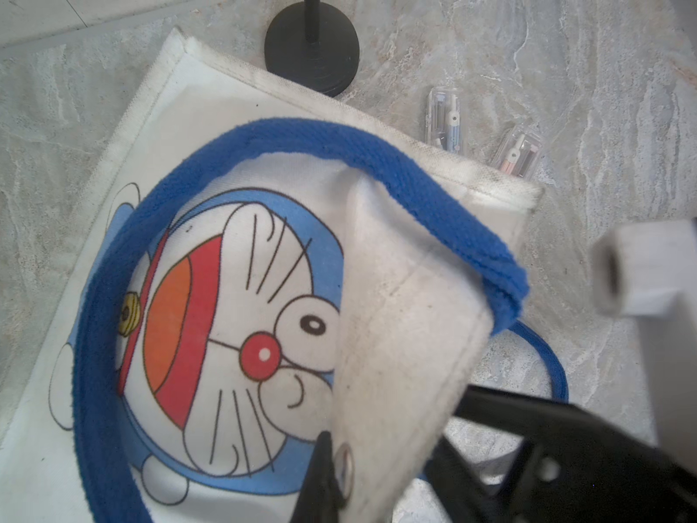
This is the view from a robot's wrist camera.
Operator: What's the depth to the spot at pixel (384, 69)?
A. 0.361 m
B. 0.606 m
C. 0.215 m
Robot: A.
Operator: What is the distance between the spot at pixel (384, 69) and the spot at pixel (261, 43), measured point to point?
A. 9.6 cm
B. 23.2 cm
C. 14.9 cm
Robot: C.
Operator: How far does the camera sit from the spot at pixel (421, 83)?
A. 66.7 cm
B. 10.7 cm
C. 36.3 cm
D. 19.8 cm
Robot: C.
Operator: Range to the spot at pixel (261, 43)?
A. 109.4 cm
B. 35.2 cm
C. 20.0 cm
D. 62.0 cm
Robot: B.
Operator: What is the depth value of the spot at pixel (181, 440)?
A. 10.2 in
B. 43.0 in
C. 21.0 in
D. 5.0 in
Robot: D.
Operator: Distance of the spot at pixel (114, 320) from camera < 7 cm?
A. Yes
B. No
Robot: B.
